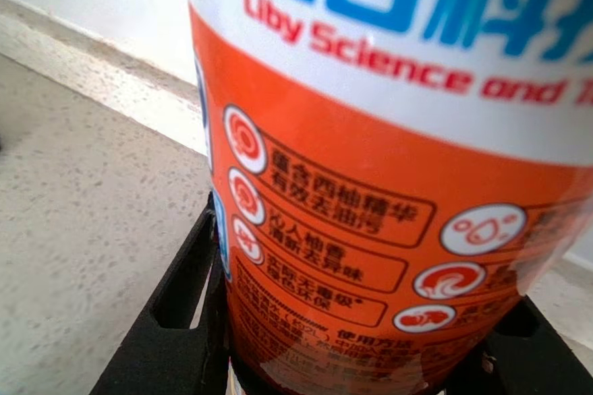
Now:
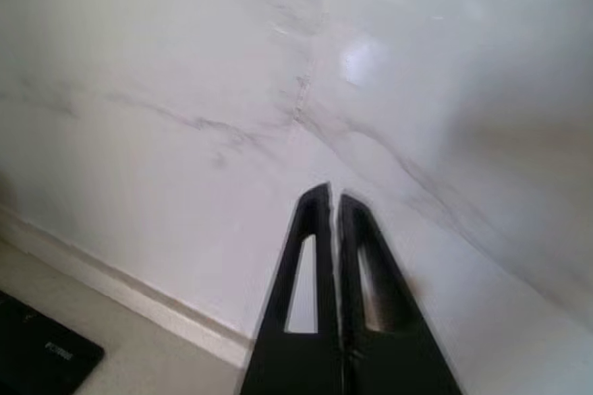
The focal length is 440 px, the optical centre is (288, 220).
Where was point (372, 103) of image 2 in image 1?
out of view
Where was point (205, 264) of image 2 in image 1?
out of view
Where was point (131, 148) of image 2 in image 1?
out of view
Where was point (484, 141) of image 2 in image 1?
out of view
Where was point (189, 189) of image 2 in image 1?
out of view
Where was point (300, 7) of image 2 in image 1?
out of view
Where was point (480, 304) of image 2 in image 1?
out of view
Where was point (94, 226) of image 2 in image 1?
out of view
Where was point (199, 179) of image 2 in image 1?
out of view
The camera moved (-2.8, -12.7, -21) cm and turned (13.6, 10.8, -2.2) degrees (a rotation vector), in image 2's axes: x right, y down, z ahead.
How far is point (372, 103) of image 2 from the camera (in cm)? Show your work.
Same point in image 1: out of view, so can't triangulate
Estimated depth ≈ 22.8 cm
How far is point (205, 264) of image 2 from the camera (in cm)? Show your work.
Same point in image 1: out of view, so can't triangulate
Estimated depth ≈ 38.2 cm
